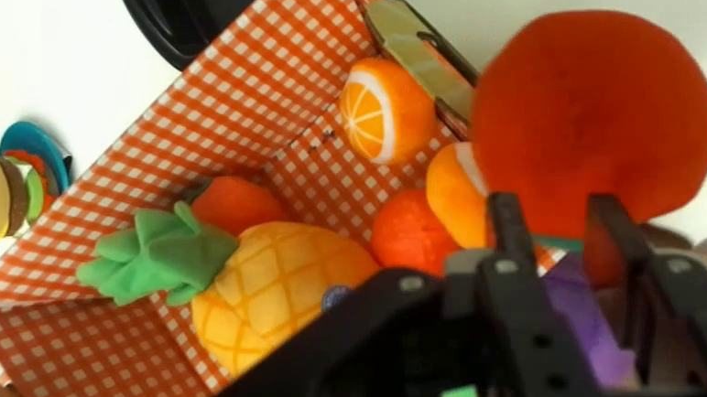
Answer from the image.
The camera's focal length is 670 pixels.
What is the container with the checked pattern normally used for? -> Holding or carrying things
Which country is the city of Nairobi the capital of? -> Kenya
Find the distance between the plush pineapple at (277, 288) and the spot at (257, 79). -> Straight-line distance, the plush pineapple at (277, 288) to the spot at (257, 79): 10.9 centimeters.
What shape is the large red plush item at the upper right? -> Rounded
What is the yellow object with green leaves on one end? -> It is a plush toy pineapple.
